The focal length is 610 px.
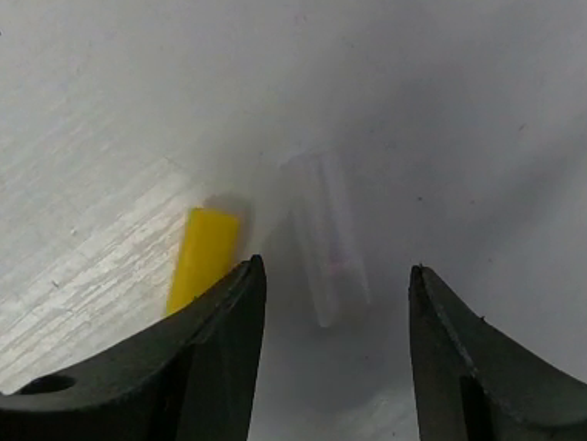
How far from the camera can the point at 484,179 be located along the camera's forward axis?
6.08 inches

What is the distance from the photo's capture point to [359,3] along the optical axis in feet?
0.491

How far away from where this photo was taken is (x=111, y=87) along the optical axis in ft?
0.501

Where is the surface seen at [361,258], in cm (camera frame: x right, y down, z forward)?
(1.8, 1.0, 15.7)

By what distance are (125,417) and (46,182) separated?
0.343ft

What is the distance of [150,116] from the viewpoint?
0.153 m

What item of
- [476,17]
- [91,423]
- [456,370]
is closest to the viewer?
[91,423]

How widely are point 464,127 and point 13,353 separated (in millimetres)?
129

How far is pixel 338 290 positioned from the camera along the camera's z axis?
15.8 cm

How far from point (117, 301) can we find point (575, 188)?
0.123 m

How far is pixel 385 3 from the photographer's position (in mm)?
150

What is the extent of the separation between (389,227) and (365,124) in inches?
1.08

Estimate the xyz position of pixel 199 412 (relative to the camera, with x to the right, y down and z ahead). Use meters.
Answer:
(-0.014, 0.029, 0.093)

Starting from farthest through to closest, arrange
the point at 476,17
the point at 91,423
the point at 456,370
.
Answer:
1. the point at 476,17
2. the point at 456,370
3. the point at 91,423

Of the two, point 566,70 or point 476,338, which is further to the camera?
point 566,70

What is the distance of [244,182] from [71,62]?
0.166ft

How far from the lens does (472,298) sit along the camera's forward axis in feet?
0.520

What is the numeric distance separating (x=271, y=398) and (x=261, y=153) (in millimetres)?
65

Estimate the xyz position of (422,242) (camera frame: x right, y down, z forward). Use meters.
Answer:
(0.034, 0.006, 0.157)

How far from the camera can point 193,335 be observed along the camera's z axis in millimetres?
99

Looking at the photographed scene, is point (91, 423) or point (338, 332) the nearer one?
point (91, 423)

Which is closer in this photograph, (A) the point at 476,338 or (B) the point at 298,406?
(A) the point at 476,338

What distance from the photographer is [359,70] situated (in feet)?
0.497
